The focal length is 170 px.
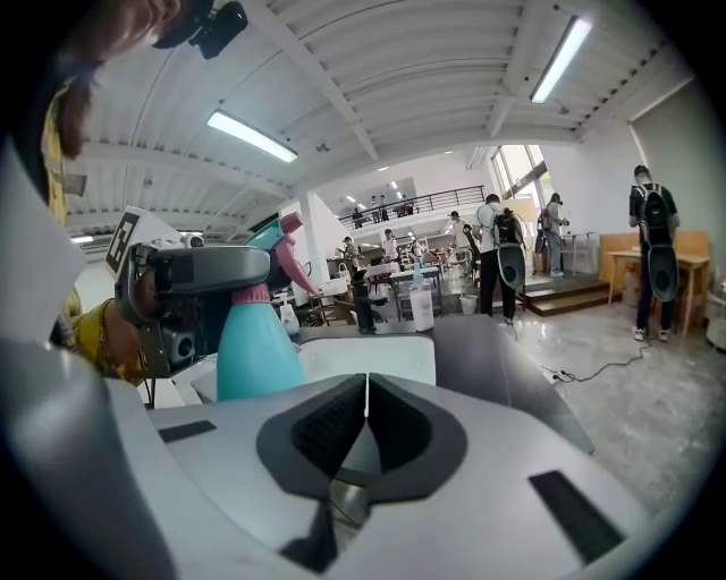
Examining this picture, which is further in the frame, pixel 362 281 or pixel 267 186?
pixel 267 186

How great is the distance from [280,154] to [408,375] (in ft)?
8.591

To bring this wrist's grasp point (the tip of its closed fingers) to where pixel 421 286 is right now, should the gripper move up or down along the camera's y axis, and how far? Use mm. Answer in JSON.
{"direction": "up", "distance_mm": 63}

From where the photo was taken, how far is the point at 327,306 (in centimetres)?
308.2

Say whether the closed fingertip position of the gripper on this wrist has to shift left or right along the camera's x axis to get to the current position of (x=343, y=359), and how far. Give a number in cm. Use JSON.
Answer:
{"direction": "left", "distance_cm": 5.2}

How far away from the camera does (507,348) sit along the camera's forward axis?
0.301m

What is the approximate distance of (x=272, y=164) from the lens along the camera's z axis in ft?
7.404

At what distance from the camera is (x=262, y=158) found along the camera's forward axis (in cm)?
201.5

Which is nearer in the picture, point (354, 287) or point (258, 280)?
point (258, 280)

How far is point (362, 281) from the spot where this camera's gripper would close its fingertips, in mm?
465

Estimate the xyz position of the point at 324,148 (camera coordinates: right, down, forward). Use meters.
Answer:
(-0.520, -1.809, 1.811)

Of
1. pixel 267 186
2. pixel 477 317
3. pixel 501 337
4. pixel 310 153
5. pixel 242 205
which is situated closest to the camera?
pixel 501 337

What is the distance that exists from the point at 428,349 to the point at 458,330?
13.1 centimetres

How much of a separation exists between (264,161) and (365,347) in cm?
316.0

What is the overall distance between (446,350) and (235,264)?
0.418 metres

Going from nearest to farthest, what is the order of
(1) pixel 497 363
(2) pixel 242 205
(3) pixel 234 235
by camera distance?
(1) pixel 497 363 < (2) pixel 242 205 < (3) pixel 234 235

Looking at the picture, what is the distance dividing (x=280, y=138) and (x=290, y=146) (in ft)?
0.795

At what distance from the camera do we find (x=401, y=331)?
53.7cm

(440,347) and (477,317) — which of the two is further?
(477,317)

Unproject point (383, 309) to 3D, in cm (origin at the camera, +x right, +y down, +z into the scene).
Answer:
(35.0, 38.8, 321.0)

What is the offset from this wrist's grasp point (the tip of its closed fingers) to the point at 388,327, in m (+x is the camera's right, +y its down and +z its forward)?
(0.087, 0.081, 0.476)

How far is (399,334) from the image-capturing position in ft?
1.688

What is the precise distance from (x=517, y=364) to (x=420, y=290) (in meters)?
0.305

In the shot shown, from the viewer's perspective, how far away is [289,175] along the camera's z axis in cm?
270.3

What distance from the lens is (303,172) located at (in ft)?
9.033

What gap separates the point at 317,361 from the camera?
435 millimetres

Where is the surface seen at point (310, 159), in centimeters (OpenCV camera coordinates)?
(-92.7, -219.3, 240.0)
